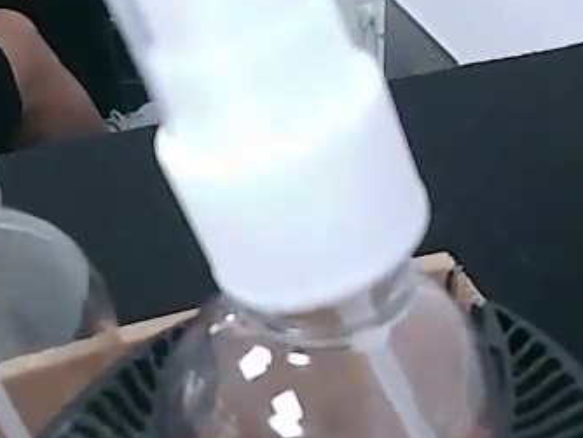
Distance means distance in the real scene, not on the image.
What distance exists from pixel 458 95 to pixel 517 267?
9.9 cm

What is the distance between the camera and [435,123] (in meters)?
0.292

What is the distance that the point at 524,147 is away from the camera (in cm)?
27.7

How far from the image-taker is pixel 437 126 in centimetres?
29.0

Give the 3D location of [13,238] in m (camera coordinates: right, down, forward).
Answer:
(-0.038, 0.003, 0.110)

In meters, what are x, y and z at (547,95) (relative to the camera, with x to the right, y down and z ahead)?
(0.100, -0.048, 0.304)

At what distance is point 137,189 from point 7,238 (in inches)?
6.49

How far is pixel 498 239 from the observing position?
0.791ft

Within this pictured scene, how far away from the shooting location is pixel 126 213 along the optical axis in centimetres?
26.3

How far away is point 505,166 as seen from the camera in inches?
10.55

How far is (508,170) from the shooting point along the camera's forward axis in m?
0.267

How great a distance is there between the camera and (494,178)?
0.864 ft

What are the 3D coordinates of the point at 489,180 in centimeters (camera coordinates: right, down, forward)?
(6.7, -1.3, 26.3)

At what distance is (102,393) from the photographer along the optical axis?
0.106 metres
